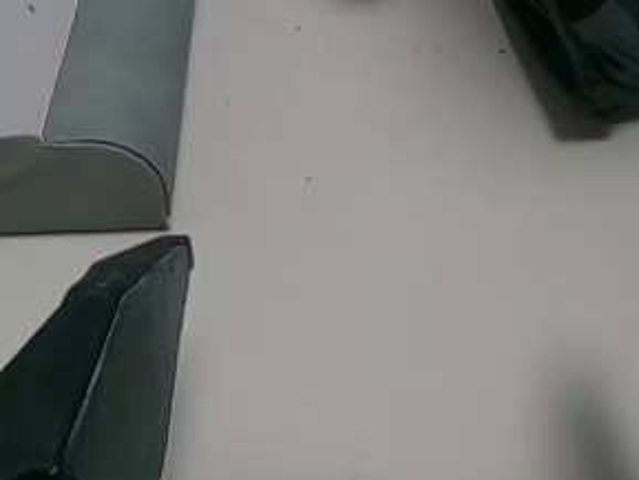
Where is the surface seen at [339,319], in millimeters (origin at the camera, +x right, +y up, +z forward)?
(4, -15, 166)

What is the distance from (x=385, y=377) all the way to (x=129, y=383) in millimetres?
68

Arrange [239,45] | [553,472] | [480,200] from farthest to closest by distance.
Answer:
[239,45], [480,200], [553,472]

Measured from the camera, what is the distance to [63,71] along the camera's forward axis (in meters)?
0.181

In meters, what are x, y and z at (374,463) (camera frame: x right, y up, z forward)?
(0.009, -0.037, 0.147)

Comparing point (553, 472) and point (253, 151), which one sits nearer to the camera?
point (553, 472)

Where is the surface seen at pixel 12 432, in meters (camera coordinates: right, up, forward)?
(-0.028, -0.018, 0.083)

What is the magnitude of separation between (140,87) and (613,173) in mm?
103

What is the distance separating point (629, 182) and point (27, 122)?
0.136m

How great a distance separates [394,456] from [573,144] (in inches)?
3.46

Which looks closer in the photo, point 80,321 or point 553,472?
point 80,321

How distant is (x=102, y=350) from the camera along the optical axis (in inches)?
3.68

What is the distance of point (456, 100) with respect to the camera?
207mm

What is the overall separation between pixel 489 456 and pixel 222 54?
12.4cm

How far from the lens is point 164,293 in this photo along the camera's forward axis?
11.7 cm

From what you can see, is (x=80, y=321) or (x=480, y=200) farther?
(x=480, y=200)

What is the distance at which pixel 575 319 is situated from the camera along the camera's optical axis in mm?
164

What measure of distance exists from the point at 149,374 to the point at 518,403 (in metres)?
0.073

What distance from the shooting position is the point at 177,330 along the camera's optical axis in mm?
123

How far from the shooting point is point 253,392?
0.157 metres

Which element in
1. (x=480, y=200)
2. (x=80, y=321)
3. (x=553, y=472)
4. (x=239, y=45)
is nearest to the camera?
(x=80, y=321)

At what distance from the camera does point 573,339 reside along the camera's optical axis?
161 millimetres

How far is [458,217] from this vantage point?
0.182 metres
